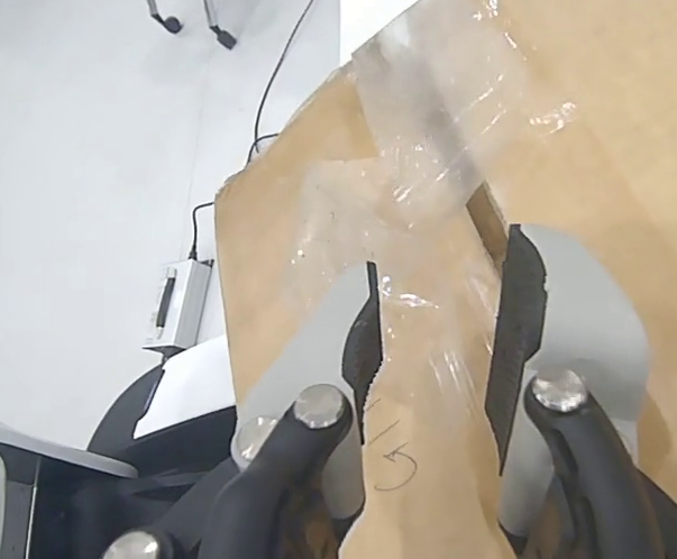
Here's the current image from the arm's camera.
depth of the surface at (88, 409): 1.7 m
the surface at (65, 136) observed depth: 2.5 m
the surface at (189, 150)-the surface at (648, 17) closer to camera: the surface at (648, 17)
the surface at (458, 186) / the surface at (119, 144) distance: 2.2 m
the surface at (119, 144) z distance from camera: 2.2 m
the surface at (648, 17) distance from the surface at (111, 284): 1.9 m
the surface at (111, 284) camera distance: 1.9 m
